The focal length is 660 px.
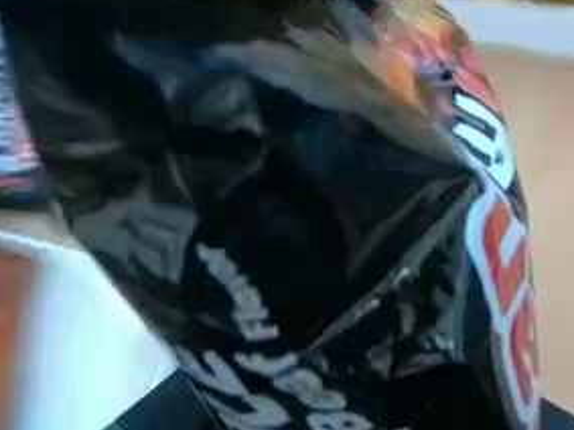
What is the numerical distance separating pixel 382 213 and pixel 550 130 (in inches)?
11.12

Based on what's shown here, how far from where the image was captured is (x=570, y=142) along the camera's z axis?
0.31 m

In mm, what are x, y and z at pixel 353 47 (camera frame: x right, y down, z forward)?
(6, -15, 59)

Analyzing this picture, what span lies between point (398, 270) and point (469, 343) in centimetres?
1.0

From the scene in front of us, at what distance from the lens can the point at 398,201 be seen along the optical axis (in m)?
0.06

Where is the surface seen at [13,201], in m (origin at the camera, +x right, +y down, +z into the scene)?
(-0.150, -0.007, 0.355)

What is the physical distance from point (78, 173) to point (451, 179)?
3.2 centimetres

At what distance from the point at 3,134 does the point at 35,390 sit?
0.14 meters

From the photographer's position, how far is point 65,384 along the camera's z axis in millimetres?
345

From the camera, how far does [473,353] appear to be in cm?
6.1

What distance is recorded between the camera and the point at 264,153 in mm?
53

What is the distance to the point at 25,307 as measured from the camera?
35.8 cm

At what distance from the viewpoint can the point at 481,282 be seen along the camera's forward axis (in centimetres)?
6.1

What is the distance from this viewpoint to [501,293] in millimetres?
62

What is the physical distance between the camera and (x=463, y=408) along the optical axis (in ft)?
0.20

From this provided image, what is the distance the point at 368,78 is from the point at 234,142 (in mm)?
14

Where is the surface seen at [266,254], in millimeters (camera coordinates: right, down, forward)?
(-2, 3, 55)

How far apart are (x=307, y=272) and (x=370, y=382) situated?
12mm
